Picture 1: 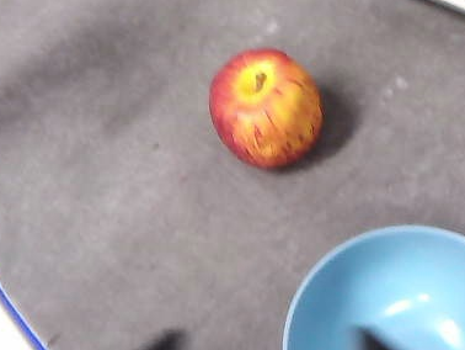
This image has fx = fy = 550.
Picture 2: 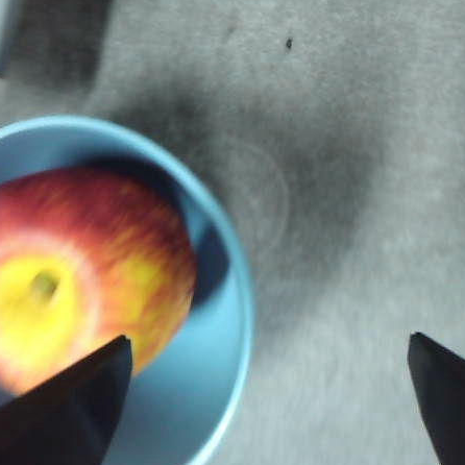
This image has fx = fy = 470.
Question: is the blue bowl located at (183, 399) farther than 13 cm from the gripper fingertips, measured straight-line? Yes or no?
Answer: no

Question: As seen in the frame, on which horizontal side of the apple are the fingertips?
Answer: right

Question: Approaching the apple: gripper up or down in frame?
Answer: up

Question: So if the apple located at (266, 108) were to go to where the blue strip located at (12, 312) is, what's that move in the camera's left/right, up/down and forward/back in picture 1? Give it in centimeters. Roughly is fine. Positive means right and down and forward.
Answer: (-18, +14, +5)

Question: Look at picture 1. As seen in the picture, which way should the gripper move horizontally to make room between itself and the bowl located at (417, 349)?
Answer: left

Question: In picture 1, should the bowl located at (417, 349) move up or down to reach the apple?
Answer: up

